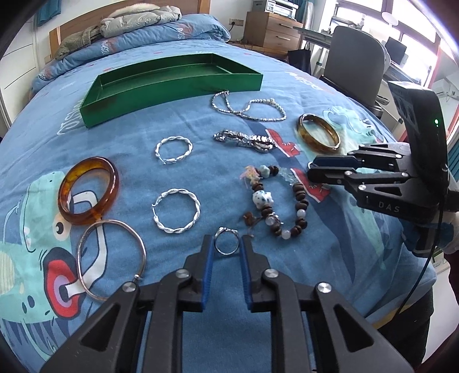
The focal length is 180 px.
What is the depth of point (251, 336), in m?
0.09
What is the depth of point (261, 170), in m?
0.16
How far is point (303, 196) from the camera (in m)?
0.15
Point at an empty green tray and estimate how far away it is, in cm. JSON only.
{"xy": [171, 83], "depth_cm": 20.3}
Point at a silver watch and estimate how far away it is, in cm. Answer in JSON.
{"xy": [244, 141], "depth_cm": 18.5}
